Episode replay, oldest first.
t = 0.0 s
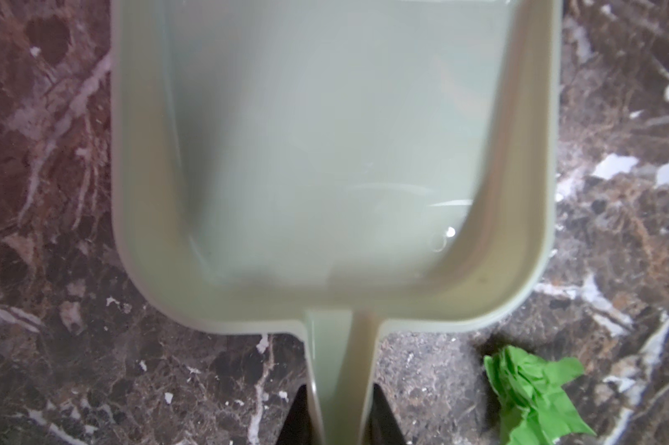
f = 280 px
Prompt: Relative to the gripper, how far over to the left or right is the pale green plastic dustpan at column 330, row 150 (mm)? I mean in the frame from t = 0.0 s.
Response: left 2 mm

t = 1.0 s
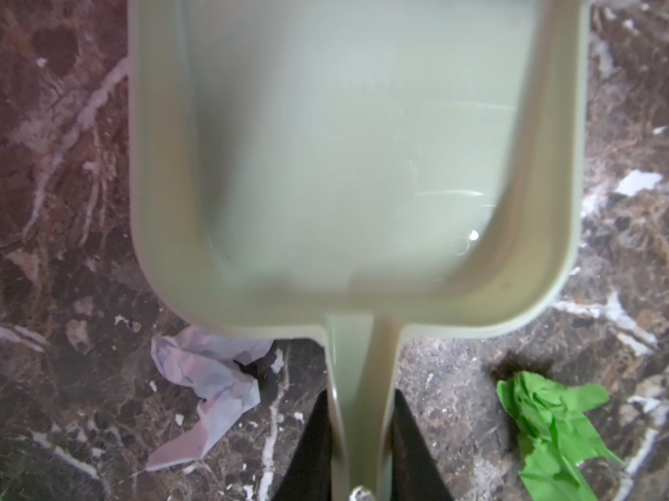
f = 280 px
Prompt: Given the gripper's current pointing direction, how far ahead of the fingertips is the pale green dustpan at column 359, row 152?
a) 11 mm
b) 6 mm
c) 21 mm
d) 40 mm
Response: d)

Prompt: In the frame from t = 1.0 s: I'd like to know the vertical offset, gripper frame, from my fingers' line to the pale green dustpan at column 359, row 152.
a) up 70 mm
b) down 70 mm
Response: a)

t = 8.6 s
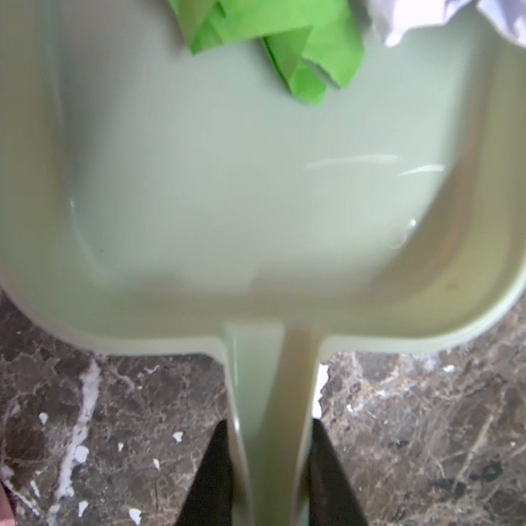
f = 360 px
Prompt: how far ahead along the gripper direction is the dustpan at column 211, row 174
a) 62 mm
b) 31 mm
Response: b)

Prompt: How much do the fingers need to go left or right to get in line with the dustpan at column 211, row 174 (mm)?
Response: left 14 mm

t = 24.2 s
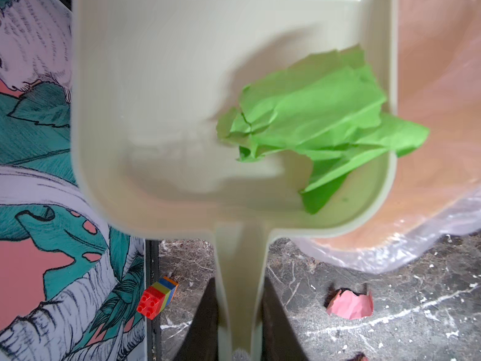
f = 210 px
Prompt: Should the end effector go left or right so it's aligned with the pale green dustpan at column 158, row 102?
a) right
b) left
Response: b)

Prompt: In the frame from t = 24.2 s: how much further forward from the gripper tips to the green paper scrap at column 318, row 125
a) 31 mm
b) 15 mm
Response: b)

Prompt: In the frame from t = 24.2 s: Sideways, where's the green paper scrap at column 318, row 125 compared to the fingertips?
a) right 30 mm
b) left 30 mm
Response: a)

